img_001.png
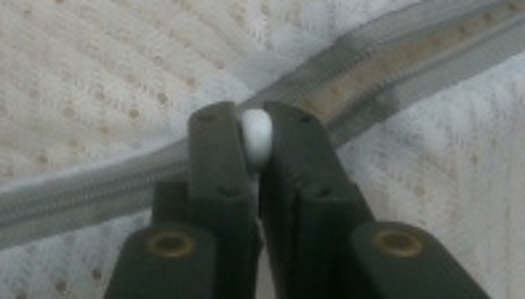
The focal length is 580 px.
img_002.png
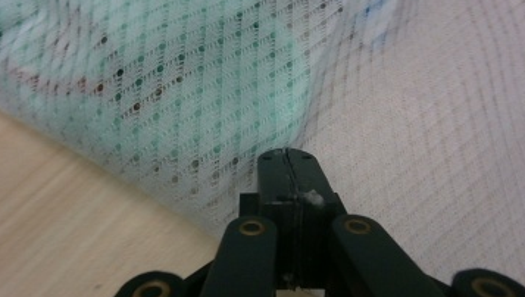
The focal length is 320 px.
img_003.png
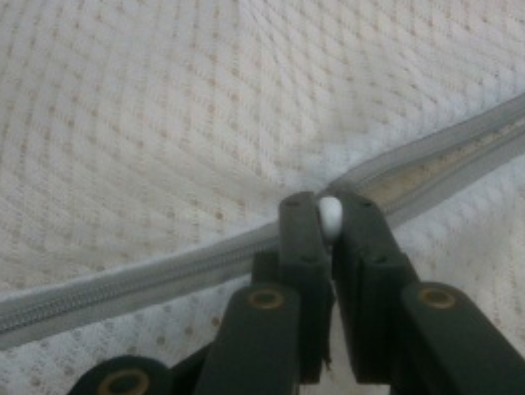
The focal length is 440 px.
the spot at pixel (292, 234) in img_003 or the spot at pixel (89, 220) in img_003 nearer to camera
spot at pixel (292, 234) in img_003

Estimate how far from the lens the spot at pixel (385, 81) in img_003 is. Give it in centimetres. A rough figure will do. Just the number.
14

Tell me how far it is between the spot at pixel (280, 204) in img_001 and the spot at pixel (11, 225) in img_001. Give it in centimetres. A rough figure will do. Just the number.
7

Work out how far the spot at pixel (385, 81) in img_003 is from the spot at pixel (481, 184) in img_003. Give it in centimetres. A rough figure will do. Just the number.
5

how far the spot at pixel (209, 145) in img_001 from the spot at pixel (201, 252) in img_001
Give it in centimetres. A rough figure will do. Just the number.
2

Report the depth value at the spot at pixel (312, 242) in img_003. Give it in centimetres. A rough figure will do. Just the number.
8

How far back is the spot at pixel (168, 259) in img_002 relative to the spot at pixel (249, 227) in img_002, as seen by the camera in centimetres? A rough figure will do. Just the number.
7

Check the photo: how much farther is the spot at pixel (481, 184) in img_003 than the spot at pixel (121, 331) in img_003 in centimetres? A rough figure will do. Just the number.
4

